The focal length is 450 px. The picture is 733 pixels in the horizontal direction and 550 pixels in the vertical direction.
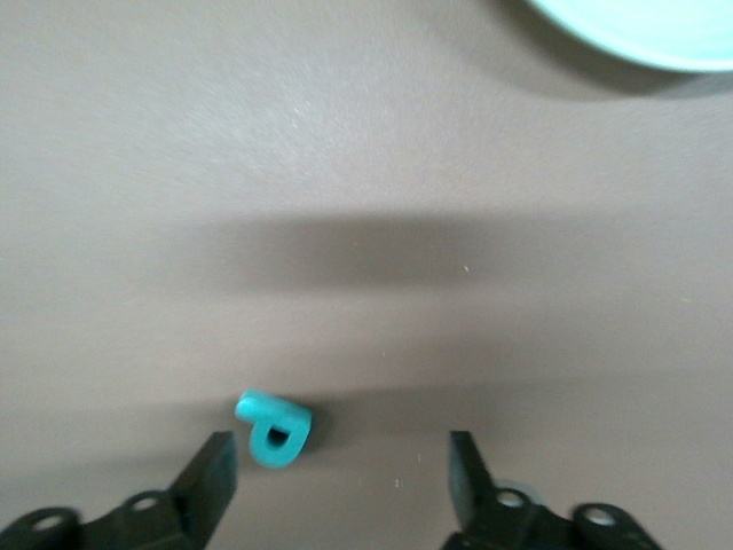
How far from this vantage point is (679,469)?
204mm

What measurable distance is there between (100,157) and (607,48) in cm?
18.3

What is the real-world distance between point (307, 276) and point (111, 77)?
0.326ft

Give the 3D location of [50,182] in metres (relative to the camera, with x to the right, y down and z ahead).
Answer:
(-0.118, -0.036, 0.162)

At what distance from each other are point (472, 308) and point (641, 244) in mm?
74

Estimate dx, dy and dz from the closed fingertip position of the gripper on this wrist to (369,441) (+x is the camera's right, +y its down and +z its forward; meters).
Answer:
(0.010, 0.008, 0.027)

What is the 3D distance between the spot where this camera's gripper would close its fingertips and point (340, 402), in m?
0.025

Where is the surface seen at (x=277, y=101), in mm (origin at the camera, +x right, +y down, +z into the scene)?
(-34, -65, 162)

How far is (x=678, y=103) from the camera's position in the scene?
0.557ft

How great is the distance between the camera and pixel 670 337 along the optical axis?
0.190m

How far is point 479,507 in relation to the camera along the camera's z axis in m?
0.112

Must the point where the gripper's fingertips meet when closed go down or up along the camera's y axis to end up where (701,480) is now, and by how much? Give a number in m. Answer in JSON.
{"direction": "down", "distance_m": 0.031}

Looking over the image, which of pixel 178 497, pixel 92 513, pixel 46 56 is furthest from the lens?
pixel 92 513

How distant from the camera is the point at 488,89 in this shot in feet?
0.542

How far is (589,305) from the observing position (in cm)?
18.5

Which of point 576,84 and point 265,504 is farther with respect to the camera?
point 265,504

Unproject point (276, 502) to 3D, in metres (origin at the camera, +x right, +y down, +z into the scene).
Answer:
(-0.041, 0.098, 0.194)

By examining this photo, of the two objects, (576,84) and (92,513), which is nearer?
(576,84)

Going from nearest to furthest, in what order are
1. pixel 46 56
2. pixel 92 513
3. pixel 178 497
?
1. pixel 178 497
2. pixel 46 56
3. pixel 92 513

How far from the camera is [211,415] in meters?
0.184

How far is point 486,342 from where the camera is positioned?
0.608 feet

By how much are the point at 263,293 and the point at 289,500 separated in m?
0.094

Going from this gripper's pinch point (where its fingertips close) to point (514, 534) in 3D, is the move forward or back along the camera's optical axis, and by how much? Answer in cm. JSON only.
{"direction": "back", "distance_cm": 6.9}

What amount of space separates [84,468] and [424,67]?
0.212 metres

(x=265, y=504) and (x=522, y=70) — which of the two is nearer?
(x=522, y=70)

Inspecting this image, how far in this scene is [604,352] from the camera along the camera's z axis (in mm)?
190

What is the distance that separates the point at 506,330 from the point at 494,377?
0.021m
